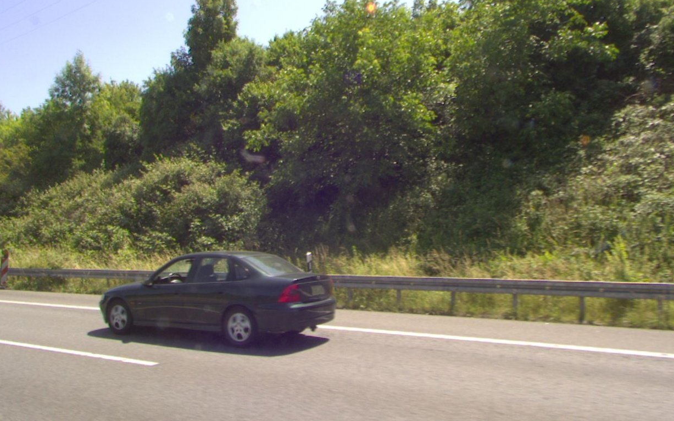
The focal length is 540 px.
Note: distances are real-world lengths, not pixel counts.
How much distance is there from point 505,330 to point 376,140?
9.60 m

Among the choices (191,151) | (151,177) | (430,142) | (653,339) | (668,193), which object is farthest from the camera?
(191,151)

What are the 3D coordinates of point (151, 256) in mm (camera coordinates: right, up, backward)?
(-7436, -1759, -21078)

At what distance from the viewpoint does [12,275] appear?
2108 centimetres

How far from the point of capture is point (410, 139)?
19.0 metres

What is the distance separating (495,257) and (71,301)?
1195 cm

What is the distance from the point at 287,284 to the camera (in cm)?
775

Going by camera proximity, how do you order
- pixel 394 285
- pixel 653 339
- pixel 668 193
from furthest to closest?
1. pixel 668 193
2. pixel 394 285
3. pixel 653 339

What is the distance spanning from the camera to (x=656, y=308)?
1099 cm

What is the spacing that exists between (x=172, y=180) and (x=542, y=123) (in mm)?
15142

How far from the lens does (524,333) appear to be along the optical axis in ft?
31.3

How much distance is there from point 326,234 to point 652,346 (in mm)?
12371

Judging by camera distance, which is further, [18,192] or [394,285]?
[18,192]

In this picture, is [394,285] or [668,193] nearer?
[394,285]

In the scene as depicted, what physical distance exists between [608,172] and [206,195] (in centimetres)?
1403

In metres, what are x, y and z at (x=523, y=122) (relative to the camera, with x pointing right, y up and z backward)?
(6.44, 2.90, -19.40)

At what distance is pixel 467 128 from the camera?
19192mm

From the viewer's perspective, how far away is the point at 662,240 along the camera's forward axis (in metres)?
13.4

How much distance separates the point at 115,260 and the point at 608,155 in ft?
57.3

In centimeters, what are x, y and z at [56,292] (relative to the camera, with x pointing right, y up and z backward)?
(-970, -270, -1797)

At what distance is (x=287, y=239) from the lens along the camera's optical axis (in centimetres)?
2002

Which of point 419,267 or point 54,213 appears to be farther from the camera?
point 54,213

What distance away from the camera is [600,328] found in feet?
33.8
